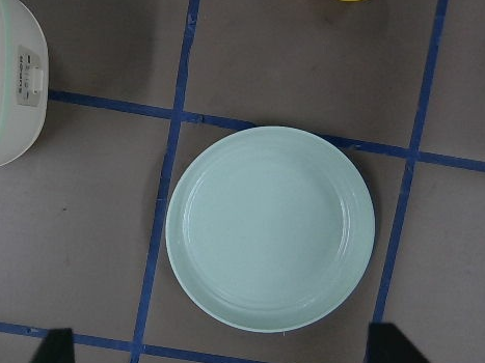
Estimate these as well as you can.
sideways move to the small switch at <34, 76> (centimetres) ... 13.1 left
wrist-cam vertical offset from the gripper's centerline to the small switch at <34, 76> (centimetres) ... 10.6 up
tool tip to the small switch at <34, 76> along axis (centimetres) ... 23.8
